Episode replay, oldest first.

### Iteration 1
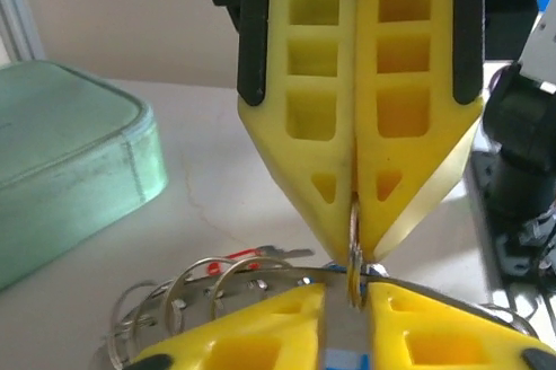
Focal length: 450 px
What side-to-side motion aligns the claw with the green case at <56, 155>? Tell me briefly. Looks like 23.7 centimeters to the left.

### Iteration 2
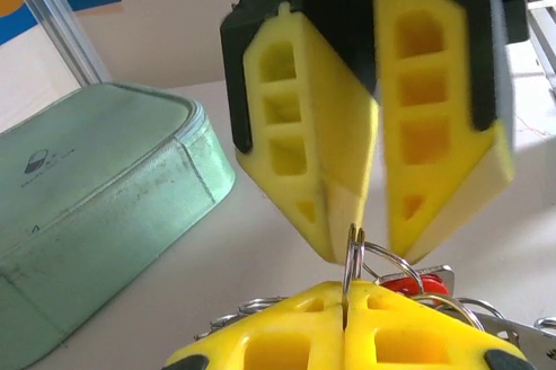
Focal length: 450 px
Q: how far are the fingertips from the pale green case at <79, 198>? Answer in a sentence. The fingertips are 31.8 centimeters from the pale green case at <79, 198>.

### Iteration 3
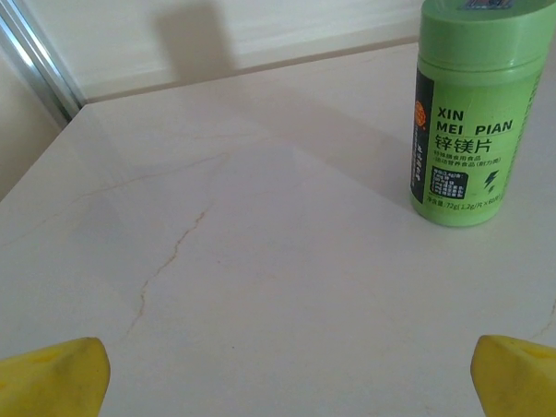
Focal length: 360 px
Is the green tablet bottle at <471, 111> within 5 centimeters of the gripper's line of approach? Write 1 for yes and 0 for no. 0
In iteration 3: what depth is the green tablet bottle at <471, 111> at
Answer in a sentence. I'd estimate 14.9 centimeters.
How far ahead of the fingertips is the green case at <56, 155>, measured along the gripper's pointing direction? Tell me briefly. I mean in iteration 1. Around 25.3 centimeters forward.
